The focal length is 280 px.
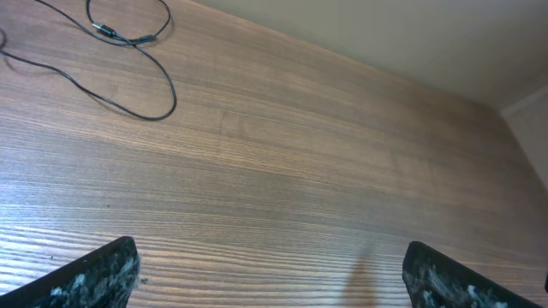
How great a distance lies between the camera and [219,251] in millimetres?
358

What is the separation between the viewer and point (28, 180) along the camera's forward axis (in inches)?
12.32

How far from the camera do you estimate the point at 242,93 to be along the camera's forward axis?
50.9 centimetres

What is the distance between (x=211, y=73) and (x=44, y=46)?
0.243 metres

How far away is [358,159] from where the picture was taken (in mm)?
546

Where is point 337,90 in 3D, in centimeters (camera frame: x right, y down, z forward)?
(14.4, -14.7, 63.1)

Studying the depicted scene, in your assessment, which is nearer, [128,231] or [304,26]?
[128,231]

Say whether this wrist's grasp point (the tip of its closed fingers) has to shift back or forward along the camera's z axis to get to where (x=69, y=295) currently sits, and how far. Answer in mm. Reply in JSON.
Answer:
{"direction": "back", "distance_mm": 31}

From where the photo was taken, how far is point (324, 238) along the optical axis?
0.428 meters

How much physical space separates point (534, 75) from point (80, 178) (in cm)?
114.9

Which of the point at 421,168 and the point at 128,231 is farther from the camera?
the point at 421,168

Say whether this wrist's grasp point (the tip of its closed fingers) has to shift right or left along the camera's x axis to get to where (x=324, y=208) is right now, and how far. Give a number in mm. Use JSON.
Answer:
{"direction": "right", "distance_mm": 82}

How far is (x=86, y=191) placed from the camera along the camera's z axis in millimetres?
330

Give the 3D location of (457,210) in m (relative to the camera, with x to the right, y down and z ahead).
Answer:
(0.393, 0.119, 0.591)

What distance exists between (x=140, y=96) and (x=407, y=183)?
52.0cm

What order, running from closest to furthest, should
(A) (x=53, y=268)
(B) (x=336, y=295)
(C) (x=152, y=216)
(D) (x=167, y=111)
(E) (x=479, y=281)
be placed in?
(E) (x=479, y=281), (A) (x=53, y=268), (C) (x=152, y=216), (B) (x=336, y=295), (D) (x=167, y=111)

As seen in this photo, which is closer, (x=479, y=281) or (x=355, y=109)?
(x=479, y=281)

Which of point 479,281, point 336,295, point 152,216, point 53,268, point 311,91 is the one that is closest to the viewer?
point 479,281

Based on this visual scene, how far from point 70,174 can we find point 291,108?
368 mm

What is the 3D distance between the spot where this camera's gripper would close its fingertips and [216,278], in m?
0.281

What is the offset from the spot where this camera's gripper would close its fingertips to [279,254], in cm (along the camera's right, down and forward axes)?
(0.8, 10.6, 29.2)

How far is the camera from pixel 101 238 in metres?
0.313

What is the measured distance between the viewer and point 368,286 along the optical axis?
41.7 centimetres

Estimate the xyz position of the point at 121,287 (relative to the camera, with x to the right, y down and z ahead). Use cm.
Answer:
(-4.8, 4.1, 8.5)

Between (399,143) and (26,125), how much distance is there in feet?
2.146

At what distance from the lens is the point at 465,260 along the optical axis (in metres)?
0.526

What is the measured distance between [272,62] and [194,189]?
336 millimetres
